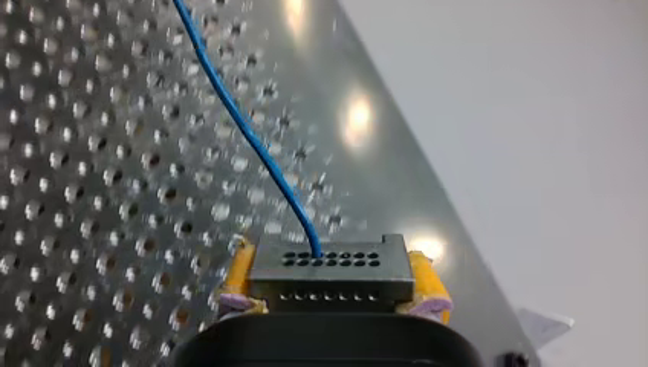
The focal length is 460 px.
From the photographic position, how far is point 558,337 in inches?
9.95

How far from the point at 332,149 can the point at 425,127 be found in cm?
5.6

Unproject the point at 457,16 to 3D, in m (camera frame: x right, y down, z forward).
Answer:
(0.079, -0.108, 0.276)

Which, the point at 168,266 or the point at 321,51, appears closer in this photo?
the point at 168,266

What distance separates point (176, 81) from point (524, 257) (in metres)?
0.212

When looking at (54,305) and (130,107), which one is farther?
(130,107)

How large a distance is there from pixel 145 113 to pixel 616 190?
0.267 m

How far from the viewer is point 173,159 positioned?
0.782 feet

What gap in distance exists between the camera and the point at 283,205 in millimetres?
238

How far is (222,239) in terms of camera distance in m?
0.233

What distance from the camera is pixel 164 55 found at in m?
0.248

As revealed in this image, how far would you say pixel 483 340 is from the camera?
0.771 ft

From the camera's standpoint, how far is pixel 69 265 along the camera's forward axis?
22.4cm

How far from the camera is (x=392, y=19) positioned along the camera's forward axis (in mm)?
270

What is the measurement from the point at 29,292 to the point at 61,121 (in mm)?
86

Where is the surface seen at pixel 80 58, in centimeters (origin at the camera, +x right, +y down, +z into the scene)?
(-13.1, -7.3, 24.6)

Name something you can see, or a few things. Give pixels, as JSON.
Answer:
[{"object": "blue cable", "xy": [254, 142]}, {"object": "connector", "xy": [330, 277]}]
